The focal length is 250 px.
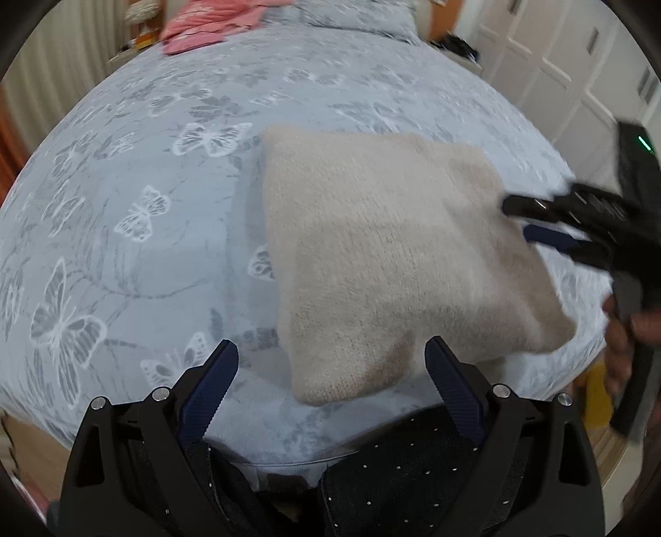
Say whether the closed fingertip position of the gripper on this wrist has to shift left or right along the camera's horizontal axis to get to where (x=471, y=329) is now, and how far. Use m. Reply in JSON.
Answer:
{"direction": "right", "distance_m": 0.092}

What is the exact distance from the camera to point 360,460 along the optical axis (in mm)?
137

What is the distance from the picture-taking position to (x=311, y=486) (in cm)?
13.6

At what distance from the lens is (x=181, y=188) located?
24.1cm

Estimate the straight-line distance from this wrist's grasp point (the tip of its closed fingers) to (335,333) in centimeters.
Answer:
0.3

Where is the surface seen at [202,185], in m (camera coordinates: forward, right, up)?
(0.246, -0.141, 0.093)

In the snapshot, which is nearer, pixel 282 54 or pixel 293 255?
pixel 293 255

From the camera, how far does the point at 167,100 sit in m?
0.34

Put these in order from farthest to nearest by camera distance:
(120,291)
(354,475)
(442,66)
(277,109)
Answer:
1. (442,66)
2. (277,109)
3. (120,291)
4. (354,475)

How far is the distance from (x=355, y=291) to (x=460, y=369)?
0.07 meters

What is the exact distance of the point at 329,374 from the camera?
0.12 metres

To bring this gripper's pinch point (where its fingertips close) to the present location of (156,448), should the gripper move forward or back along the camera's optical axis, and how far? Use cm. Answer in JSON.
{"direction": "back", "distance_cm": 8.9}

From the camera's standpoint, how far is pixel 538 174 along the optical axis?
1.321 ft

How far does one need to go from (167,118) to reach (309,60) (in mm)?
404

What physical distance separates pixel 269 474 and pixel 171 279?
7.05 inches

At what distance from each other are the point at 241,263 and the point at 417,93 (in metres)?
0.55

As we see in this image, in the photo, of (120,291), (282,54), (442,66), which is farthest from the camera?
(442,66)

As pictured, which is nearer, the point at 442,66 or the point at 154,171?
the point at 154,171

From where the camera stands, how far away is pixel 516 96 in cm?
113.2

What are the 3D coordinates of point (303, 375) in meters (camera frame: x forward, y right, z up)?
(0.127, -0.014, -0.056)

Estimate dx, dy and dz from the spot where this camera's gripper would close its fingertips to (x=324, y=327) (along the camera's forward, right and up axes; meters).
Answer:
(0.002, -0.003, 0.004)

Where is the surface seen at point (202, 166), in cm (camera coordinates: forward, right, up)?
(26.1, -15.4, 12.4)

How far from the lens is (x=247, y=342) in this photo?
0.18m

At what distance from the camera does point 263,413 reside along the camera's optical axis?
0.520 feet

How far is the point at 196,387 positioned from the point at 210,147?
1.008 ft

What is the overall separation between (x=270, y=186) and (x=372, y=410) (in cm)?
18.5

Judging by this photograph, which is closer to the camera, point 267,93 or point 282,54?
point 267,93
